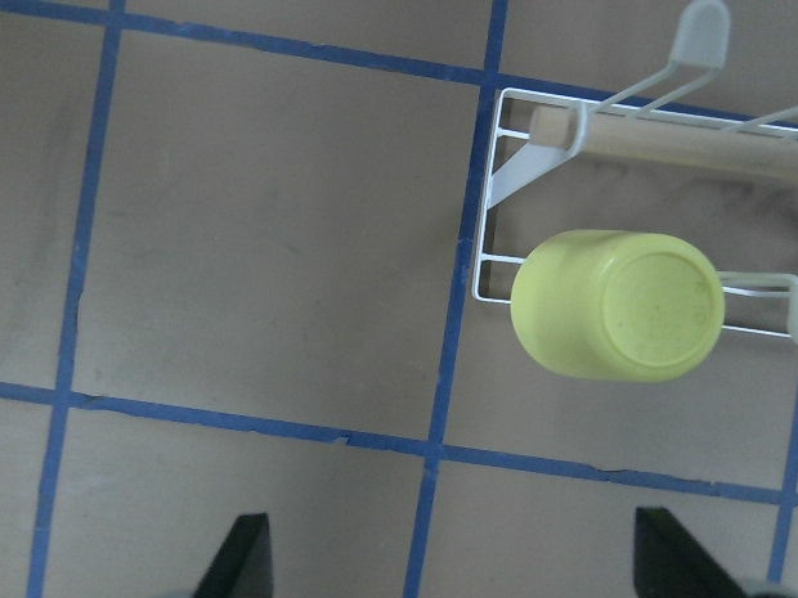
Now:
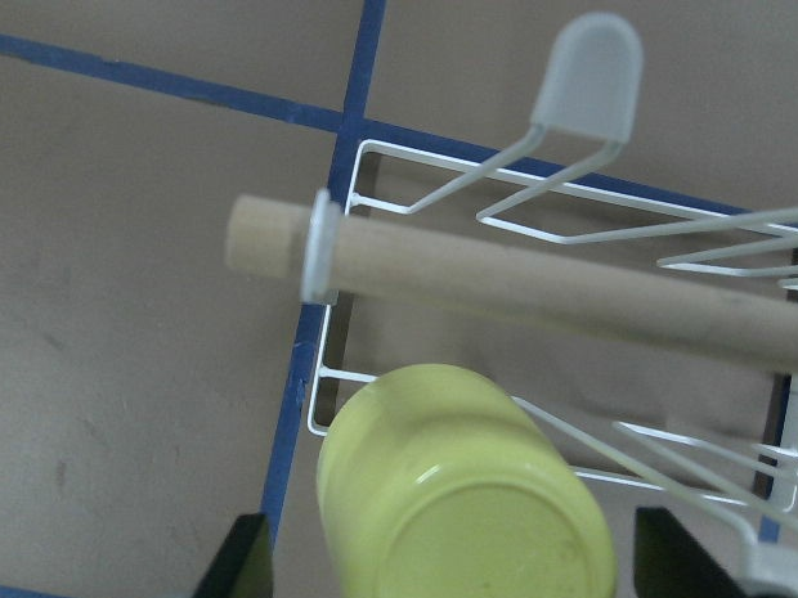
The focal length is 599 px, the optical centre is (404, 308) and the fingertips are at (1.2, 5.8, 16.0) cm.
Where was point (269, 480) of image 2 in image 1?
[446, 337]
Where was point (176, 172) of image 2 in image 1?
[368, 122]
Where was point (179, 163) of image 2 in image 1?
[369, 115]
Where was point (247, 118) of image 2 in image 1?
[415, 79]
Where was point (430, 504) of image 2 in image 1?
[623, 268]
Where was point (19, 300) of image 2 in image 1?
[266, 222]
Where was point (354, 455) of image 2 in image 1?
[562, 266]
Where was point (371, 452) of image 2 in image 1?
[577, 258]
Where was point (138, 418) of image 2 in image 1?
[352, 299]
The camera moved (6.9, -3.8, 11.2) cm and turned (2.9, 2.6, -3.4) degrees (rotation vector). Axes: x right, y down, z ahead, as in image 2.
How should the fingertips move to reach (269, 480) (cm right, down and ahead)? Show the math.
Match in image 1: (446, 337)
Lens distortion: small
Corrected for the turn = (446, 337) rotated by (-2.9, -2.6, 3.4) degrees = (416, 369)
Disparity in x = 416 - 269 = 147 px
Pixels from centre = 416 - 404 = 12 px
Depth = (focal length * move right - pixels from centre * move ahead) / disparity = (599 * 6.9 - 12 * 11.2) / 147 = (4133.1 - 134.4) / 147 = 3998.7 / 147 = 27.2 cm
Right of the camera = (x - centre x) * depth / focal length = (269 - 404) * 27.2 / 599 = -6.1 cm
Down from the camera = (y - centre y) * depth / focal length = (480 - 308) * 27.2 / 599 = 7.8 cm
Offset = (right, down, depth) - fingertips = (-6.1, 7.8, 27.2) - (1.2, 5.8, 16.0) = (-7.3, 2.0, 11.2) cm
Between the fingers? no
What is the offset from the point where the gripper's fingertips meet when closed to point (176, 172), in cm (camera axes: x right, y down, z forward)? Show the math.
Match in image 1: (368, 122)
Lens distortion: small
Corrected for the turn = (368, 122) rotated by (-2.9, -2.6, 3.4) degrees = (351, 152)
Disparity in x = 351 - 176 = 175 px
Pixels from centre = 351 - 404 = -53 px
Depth = (focal length * move right - pixels from centre * move ahead) / disparity = (599 * 6.9 - (-53) * 11.2) / 175 = (4133.1 - (-593.6)) / 175 = 4726.7 / 175 = 27.0 cm
Right of the camera = (x - centre x) * depth / focal length = (176 - 404) * 27.0 / 599 = -10.3 cm
Down from the camera = (y - centre y) * depth / focal length = (172 - 308) * 27.0 / 599 = -6.1 cm
Offset = (right, down, depth) - fingertips = (-10.3, -6.1, 27.0) - (1.2, 5.8, 16.0) = (-11.5, -11.9, 11.0) cm
Between the fingers? no
